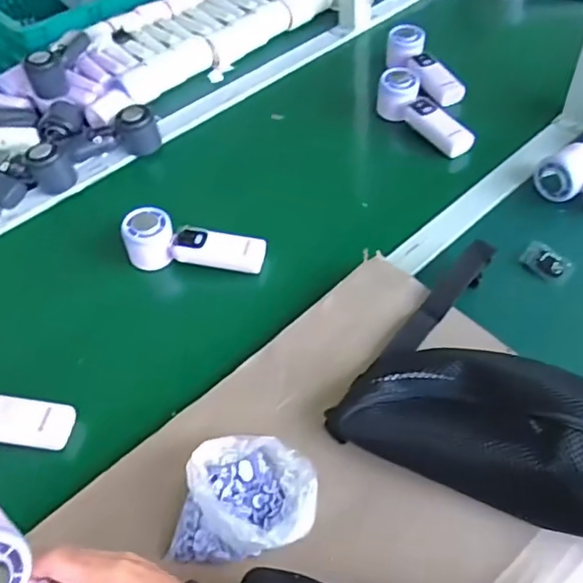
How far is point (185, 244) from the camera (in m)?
0.654
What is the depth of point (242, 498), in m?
0.456
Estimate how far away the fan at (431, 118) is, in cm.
80.5
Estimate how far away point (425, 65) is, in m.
0.856
